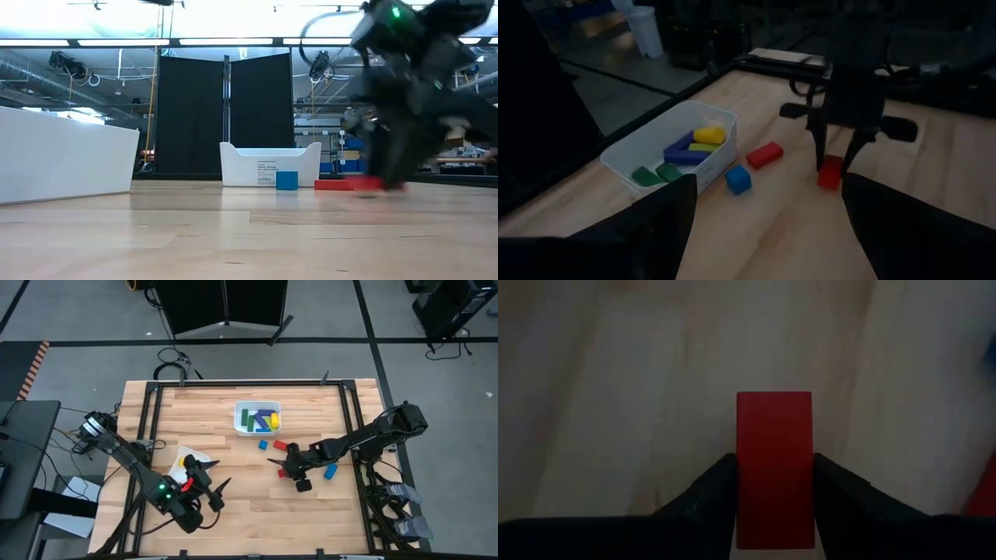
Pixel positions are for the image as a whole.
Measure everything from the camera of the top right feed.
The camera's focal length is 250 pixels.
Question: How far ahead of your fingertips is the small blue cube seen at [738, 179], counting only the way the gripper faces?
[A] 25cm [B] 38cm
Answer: [A] 25cm

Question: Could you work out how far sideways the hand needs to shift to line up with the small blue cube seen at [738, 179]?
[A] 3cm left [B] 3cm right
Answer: [A] 3cm left

